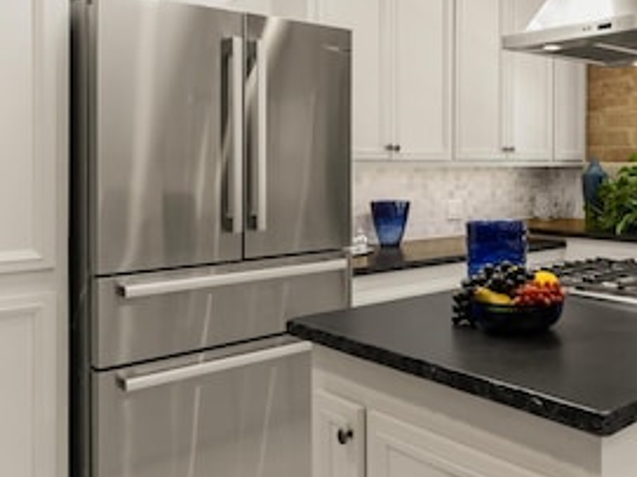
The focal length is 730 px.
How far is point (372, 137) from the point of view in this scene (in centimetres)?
351

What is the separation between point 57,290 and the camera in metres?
2.60

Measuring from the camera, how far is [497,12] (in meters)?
3.95

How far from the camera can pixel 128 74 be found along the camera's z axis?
2.46 meters

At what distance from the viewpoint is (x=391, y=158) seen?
11.7 ft

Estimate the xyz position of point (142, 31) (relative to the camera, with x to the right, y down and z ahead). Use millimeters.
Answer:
(-541, -669, 2467)

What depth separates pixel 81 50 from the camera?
8.33ft

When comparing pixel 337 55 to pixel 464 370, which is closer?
pixel 464 370

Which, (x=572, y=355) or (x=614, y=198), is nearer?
(x=572, y=355)

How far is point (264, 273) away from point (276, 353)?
31 centimetres

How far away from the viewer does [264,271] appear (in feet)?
9.11

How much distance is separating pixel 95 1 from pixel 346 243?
1.23 metres

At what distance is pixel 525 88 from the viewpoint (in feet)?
13.5

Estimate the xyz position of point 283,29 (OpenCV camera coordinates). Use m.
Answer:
(-0.12, -0.77, 2.71)

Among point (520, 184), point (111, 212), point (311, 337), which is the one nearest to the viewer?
point (311, 337)

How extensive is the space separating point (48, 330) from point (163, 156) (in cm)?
64

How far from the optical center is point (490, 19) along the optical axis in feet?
12.8

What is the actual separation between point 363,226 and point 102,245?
5.26ft

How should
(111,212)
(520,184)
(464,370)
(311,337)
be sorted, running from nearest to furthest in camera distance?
(464,370)
(311,337)
(111,212)
(520,184)

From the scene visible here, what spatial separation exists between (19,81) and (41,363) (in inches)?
34.4

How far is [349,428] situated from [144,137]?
126 cm

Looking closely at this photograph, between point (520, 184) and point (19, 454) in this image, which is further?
point (520, 184)

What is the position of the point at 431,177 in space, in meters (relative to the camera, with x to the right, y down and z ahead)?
(0.64, -0.34, 4.06)
